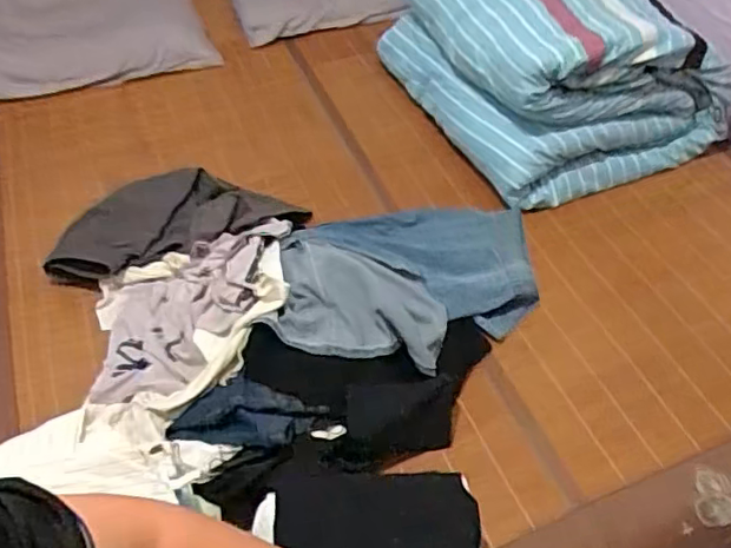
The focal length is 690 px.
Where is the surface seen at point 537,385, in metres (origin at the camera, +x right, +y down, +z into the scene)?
(0.277, 0.180, 1.085)

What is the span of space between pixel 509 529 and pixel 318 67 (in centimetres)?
118.7

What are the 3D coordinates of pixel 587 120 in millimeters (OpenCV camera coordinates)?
(432, -296, 1312)

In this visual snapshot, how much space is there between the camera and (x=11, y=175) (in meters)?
1.545

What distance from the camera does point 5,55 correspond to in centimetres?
172.1

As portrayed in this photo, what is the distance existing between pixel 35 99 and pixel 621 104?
136.6cm

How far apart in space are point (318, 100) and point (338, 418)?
35.35 inches

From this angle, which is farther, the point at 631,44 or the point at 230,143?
the point at 230,143

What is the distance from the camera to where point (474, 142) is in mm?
1416

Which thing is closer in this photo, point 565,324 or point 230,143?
point 565,324

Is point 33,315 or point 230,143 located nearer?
point 33,315

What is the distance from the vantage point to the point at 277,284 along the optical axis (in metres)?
1.066

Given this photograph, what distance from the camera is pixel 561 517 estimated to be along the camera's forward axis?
0.949m

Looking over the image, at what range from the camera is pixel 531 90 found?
1.255 meters

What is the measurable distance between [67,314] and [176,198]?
0.286 meters

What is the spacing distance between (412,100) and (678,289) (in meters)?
0.727

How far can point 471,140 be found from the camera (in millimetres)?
1426

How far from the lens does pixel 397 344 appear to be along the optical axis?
1.039 metres

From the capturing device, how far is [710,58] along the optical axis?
129.0cm

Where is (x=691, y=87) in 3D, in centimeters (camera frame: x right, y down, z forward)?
(65.0, -37.0, 133.7)

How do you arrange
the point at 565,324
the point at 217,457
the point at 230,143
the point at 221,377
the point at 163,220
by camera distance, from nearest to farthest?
the point at 217,457 < the point at 221,377 < the point at 565,324 < the point at 163,220 < the point at 230,143

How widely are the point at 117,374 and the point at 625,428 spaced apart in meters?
0.811

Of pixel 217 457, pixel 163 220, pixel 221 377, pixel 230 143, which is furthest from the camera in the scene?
pixel 230 143
